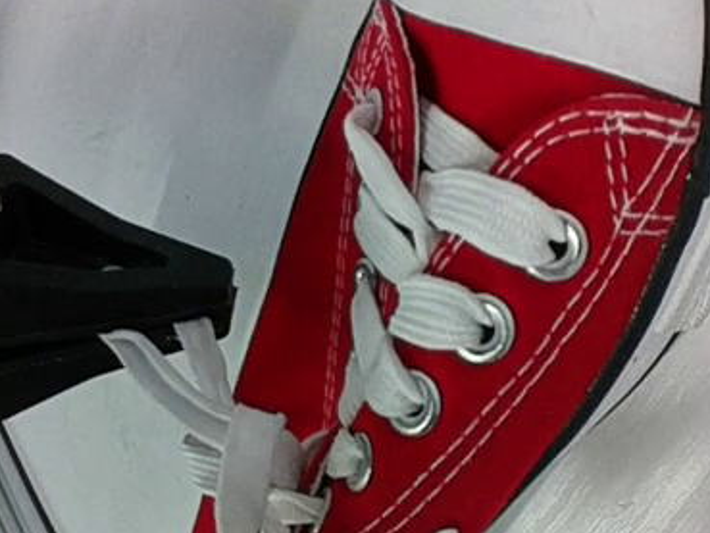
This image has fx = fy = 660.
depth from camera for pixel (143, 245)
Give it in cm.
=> about 15.2 cm
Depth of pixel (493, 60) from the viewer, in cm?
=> about 10.0 cm
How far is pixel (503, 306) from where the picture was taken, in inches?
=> about 3.6 in
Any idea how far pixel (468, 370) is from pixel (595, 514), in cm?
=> about 6.1 cm
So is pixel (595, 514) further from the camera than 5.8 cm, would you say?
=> yes
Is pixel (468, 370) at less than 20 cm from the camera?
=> yes
